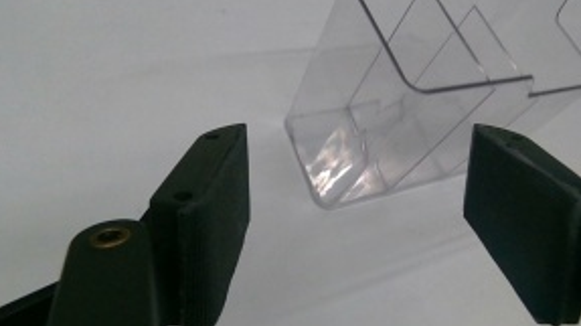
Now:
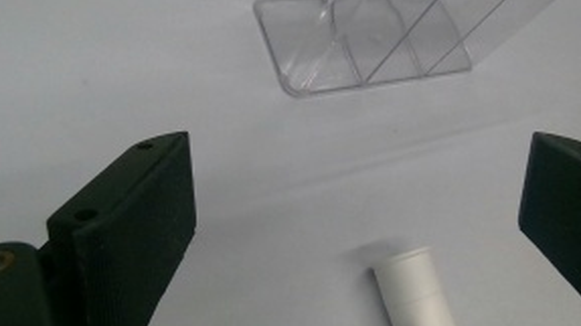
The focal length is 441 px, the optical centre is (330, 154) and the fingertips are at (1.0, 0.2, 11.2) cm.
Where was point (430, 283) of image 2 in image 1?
out of view
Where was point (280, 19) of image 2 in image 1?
[309, 132]
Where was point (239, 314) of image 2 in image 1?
out of view
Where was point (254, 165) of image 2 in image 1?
[291, 279]
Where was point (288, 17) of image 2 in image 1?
[317, 130]
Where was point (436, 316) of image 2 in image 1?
out of view
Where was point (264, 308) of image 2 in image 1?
out of view
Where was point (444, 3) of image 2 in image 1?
[463, 127]
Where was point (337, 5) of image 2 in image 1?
[362, 117]
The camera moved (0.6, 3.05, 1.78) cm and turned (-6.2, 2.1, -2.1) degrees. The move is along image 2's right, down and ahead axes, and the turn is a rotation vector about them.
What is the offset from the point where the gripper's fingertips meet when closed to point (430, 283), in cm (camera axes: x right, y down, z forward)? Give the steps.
Same point in image 1: out of view, so can't triangulate
Depth by eye ≈ 17.7 cm
Right of the camera = (x - centre x) * depth / focal length = (430 - 330) * 17.7 / 441 = 4.0 cm
Down from the camera = (y - centre y) * depth / focal length = (283 - 154) * 17.7 / 441 = 5.2 cm
Offset = (right, down, depth) - fingertips = (4.0, 5.2, 17.7) - (1.0, 0.2, 11.2) = (3.0, 5.0, 6.5) cm
If I closed now, would that point be between the fingertips? no
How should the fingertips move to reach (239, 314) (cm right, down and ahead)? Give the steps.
Same point in image 1: out of view, so can't triangulate
Depth by eye ≈ 16.8 cm
Right of the camera = (x - centre x) * depth / focal length = (239 - 330) * 16.8 / 441 = -3.5 cm
Down from the camera = (y - centre y) * depth / focal length = (314 - 154) * 16.8 / 441 = 6.1 cm
Offset = (right, down, depth) - fingertips = (-3.5, 6.1, 16.8) - (1.0, 0.2, 11.2) = (-4.5, 5.9, 5.6) cm
If I closed now, would that point be between the fingertips? no
